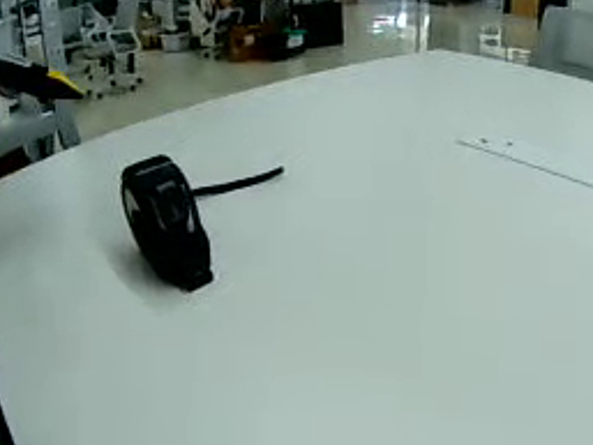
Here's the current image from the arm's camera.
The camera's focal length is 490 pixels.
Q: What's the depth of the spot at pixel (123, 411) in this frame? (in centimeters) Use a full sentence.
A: The spot at pixel (123, 411) sits 27.2 cm from the camera.
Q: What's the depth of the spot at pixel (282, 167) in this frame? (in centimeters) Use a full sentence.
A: The spot at pixel (282, 167) sits 53.0 cm from the camera.
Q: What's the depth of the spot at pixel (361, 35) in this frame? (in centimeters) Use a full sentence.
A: The spot at pixel (361, 35) sits 500.6 cm from the camera.
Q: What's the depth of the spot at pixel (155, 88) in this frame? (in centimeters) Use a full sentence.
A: The spot at pixel (155, 88) sits 421.4 cm from the camera.
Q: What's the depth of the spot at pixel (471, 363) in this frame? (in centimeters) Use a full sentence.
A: The spot at pixel (471, 363) sits 28.3 cm from the camera.
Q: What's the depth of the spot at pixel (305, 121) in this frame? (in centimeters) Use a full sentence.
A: The spot at pixel (305, 121) sits 71.3 cm from the camera.
